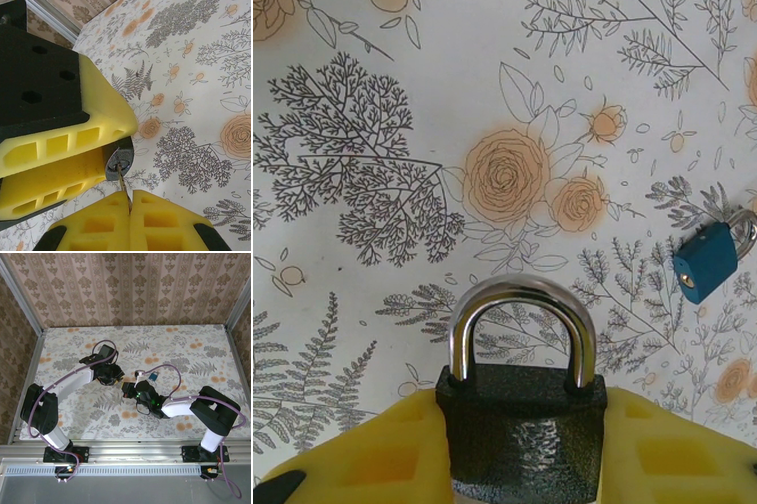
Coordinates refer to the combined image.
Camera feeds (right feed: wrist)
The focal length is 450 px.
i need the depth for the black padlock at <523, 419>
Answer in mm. Looking through the camera, the black padlock at <523, 419> is about 81 millimeters away.
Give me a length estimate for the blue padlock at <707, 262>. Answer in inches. The physical length of the blue padlock at <707, 262> comes to roughly 2.5 inches.
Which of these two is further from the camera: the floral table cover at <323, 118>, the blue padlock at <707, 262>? Of the floral table cover at <323, 118> and the blue padlock at <707, 262>, the more distant from the viewpoint is the blue padlock.
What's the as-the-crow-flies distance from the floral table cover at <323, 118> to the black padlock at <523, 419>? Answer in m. Measured point to point, the floral table cover at <323, 118> and the black padlock at <523, 419> are 0.121 meters apart.
